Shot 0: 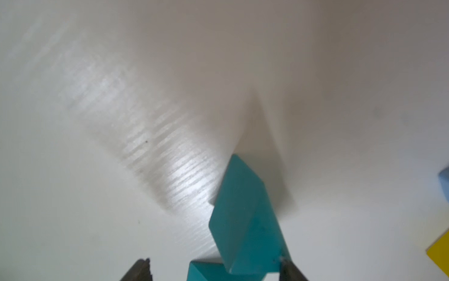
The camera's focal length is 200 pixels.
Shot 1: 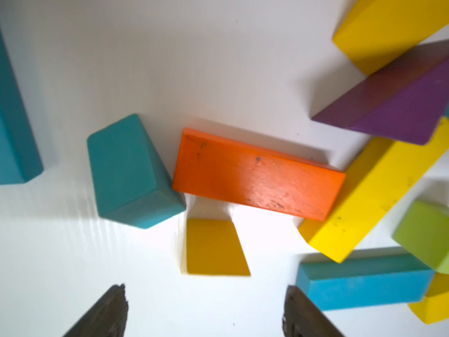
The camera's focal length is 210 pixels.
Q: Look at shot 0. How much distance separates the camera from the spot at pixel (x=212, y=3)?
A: roughly 7.3 centimeters
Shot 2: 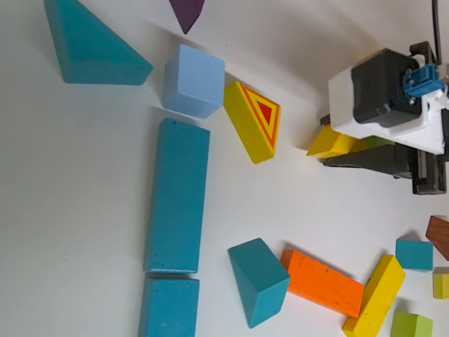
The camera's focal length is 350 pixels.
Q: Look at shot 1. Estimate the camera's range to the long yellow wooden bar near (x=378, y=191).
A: roughly 12.6 centimeters
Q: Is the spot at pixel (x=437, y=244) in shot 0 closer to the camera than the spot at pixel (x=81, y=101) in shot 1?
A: no
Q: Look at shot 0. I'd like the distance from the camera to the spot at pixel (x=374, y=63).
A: roughly 8.8 centimeters
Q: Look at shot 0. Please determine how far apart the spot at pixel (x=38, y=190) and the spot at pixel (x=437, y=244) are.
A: roughly 25.1 centimeters
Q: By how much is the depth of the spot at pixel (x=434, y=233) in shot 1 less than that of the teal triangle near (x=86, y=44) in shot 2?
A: 7.6 centimeters
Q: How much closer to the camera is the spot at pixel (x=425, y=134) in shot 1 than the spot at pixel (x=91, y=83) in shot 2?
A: 13.5 centimeters
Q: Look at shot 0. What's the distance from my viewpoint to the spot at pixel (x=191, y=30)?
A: roughly 7.5 centimeters
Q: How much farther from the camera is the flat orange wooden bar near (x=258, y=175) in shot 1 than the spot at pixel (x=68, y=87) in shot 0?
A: 3.1 centimeters
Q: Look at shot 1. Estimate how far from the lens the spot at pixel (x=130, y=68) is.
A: roughly 9.6 centimeters
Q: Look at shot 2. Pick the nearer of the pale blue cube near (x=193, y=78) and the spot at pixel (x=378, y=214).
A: the pale blue cube near (x=193, y=78)
